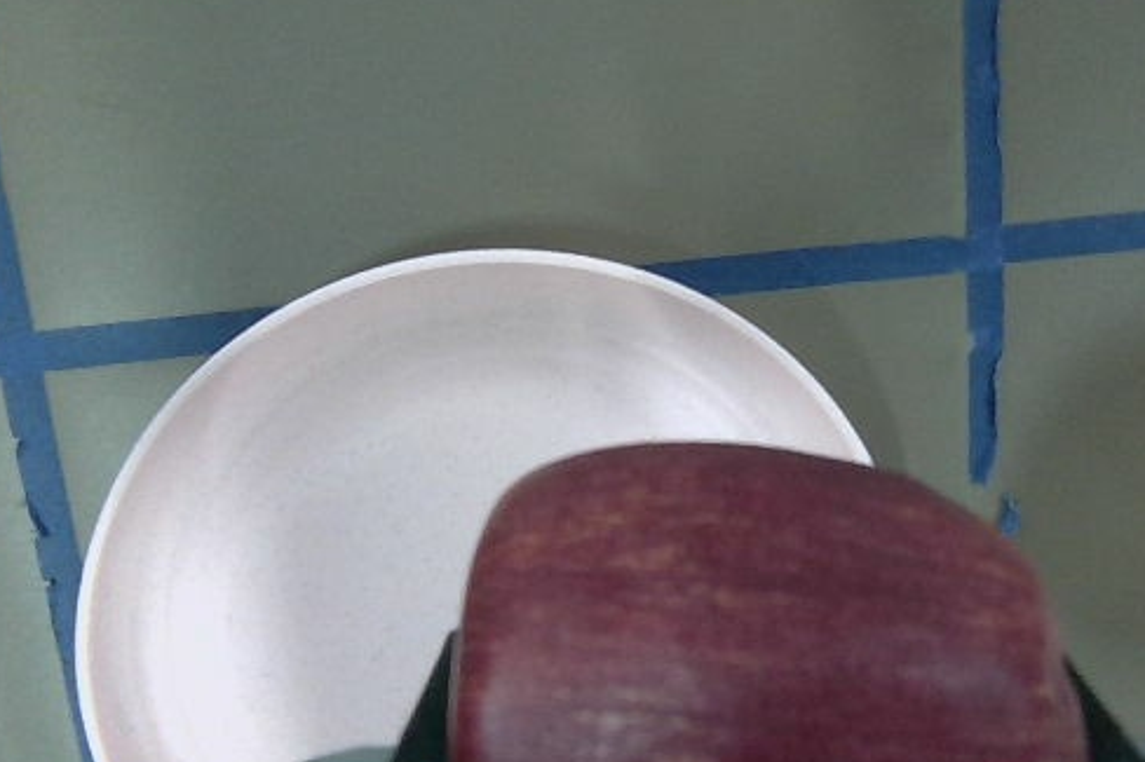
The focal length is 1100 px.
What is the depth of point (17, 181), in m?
0.256
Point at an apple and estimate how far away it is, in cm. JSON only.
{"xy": [768, 728], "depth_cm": 10.7}
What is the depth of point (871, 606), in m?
0.114
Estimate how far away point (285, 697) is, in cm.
28.4
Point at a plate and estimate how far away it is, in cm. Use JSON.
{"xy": [294, 516], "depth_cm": 27.5}
